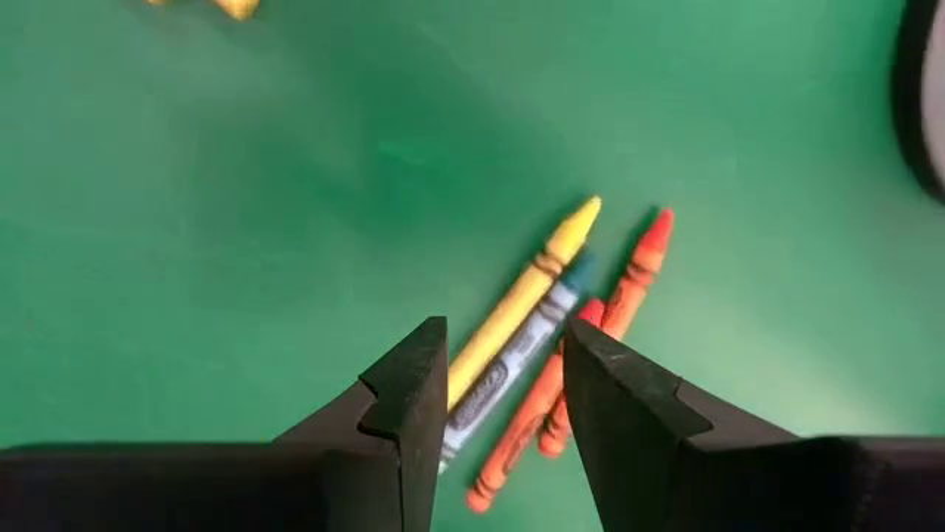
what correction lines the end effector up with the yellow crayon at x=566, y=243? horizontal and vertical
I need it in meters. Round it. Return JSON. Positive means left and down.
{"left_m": -0.02, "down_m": -0.01}
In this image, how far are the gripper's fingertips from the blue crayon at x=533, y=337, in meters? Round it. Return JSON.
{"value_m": 0.05}
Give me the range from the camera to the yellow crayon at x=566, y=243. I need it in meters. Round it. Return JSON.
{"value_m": 0.15}
